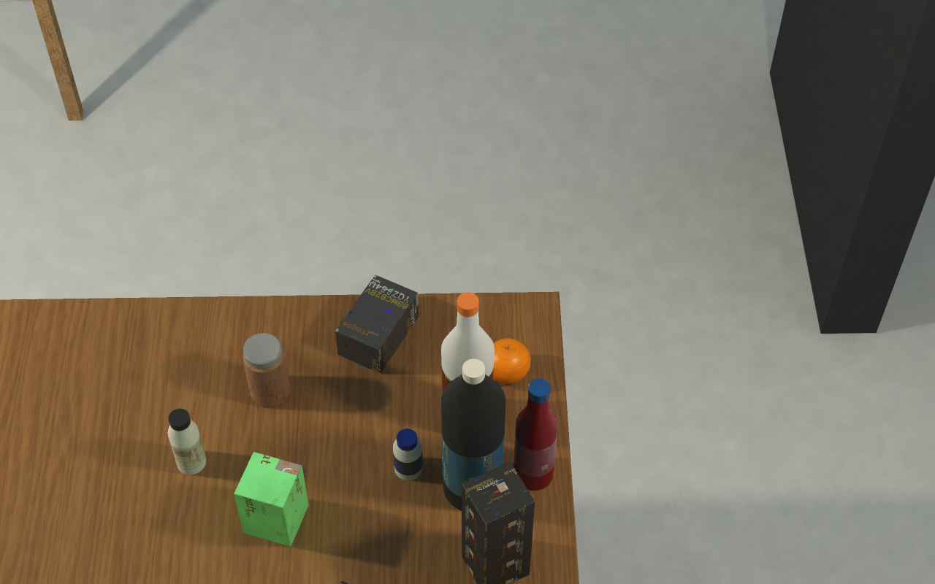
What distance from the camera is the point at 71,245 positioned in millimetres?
3541

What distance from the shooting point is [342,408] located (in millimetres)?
2319

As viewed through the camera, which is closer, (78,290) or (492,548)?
(492,548)

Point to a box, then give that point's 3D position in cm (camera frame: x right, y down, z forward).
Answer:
(497,526), at (3.9, 30.8, 198.3)

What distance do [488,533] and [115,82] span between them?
2262mm

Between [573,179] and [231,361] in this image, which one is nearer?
[231,361]

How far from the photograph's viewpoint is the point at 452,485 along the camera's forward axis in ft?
7.12

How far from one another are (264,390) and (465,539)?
15.87 inches

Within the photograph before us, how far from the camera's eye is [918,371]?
3.33 meters

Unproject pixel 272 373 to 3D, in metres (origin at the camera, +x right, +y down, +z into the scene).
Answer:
(-0.291, 0.121, 2.247)

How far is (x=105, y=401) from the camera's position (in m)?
2.33

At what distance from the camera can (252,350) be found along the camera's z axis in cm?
223.9

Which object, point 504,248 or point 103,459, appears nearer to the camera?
point 103,459

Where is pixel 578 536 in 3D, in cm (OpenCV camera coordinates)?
(22.6, 50.0, 308.3)

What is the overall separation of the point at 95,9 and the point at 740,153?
1741mm

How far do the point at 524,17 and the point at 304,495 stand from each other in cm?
213.2

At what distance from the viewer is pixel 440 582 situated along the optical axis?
214.2 cm

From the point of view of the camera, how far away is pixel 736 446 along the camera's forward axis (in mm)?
3213
